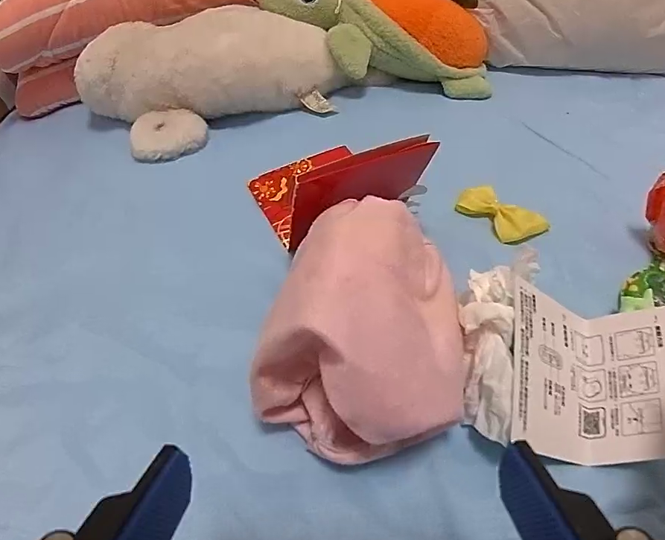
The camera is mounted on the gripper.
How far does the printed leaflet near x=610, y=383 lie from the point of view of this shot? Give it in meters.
Roughly 0.215 m.
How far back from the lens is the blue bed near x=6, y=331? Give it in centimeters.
Close to 27.8 cm.
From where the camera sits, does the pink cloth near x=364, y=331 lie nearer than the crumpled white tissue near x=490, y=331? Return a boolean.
true
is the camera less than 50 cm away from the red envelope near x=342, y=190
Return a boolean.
true
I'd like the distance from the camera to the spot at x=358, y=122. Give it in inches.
I'd estimate 16.1 in.
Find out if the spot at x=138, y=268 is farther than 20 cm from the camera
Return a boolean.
true
